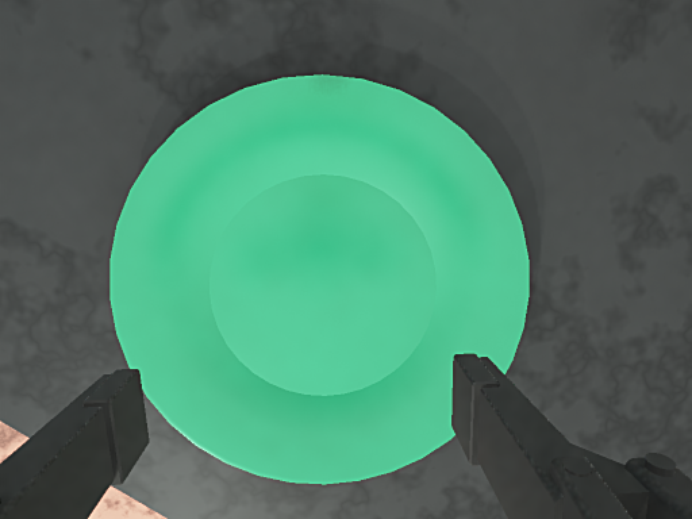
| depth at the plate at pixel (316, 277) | 9.4 in |
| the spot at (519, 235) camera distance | 8.9 in |
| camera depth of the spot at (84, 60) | 8.6 in |
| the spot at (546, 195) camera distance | 9.5 in |
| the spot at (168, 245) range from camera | 8.8 in |
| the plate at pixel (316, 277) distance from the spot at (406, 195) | 2.6 in |
